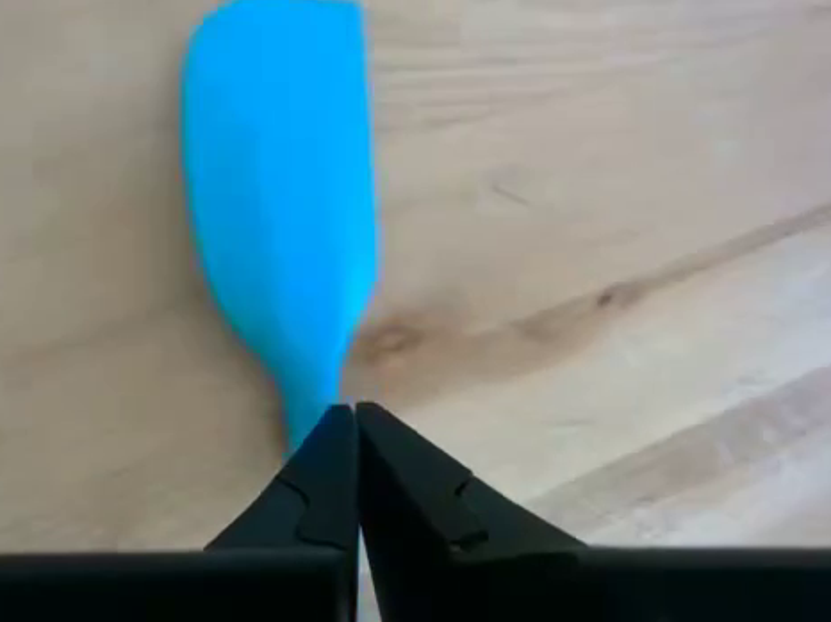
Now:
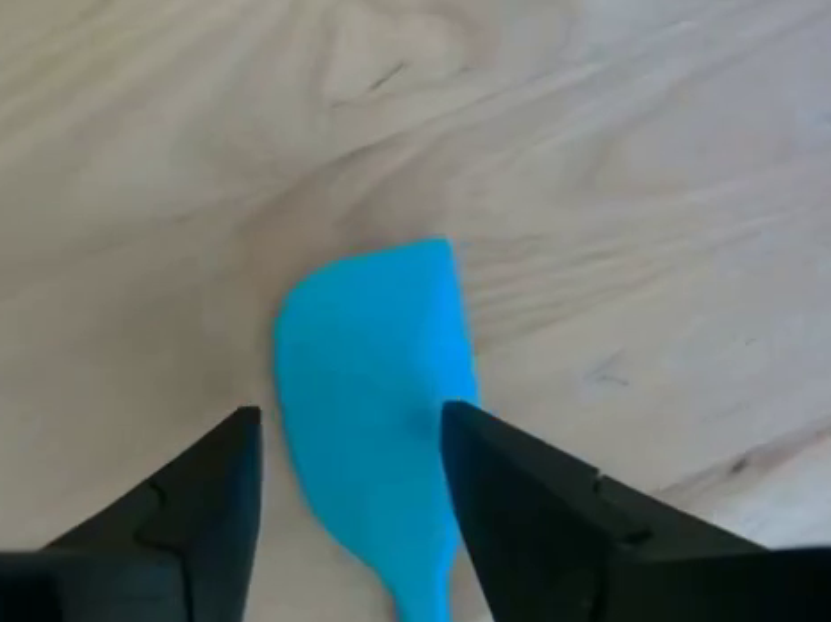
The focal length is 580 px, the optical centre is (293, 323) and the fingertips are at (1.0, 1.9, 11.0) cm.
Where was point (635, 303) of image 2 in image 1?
[535, 117]
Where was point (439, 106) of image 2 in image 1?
out of view
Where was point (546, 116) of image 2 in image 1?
out of view
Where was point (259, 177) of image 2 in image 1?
out of view
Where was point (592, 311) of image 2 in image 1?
[494, 117]
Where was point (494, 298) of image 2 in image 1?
[403, 85]
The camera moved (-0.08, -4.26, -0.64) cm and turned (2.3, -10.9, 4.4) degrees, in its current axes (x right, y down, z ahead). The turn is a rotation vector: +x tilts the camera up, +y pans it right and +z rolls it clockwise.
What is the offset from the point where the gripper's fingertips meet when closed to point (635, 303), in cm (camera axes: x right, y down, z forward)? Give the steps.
Match in image 1: (535, 117)
Lens distortion: small
With the camera's turn undone = (535, 117) rotated by (-2.3, 10.9, -4.4) degrees = (654, 99)
Disparity in y = 99 - 303 = -204 px
Pixels from centre = 99 - 323 = -224 px
Depth = (focal length · move down - pixels from centre · move ahead) / disparity = (580 · (-4.26) - (-224) · (-0.64)) / (-204) = (-2470.8 - 143.36) / (-204) = -2614.16 / (-204) = 12.8 cm
Right of the camera = (x - centre x) · depth / focal length = (635 - 293) · 12.8 / 580 = 7.5 cm
Down from the camera = (y - centre y) · depth / focal length = (303 - 323) · 12.8 / 580 = -0.4 cm
Offset = (right, down, depth) - fingertips = (7.5, -0.4, 12.8) - (1.0, 1.9, 11.0) = (6.5, -2.3, 1.8) cm
Between the fingers? no
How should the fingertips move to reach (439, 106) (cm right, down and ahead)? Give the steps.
Match in image 1: out of view, so can't triangulate
Depth ≈ 11.3 cm
Right of the camera = (x - centre x) · depth / focal length = (439 - 293) · 11.3 / 580 = 2.8 cm
Down from the camera = (y - centre y) · depth / focal length = (106 - 323) · 11.3 / 580 = -4.2 cm
Offset = (right, down, depth) - fingertips = (2.8, -4.2, 11.3) - (1.0, 1.9, 11.0) = (1.8, -6.1, 0.3) cm
Between the fingers? no
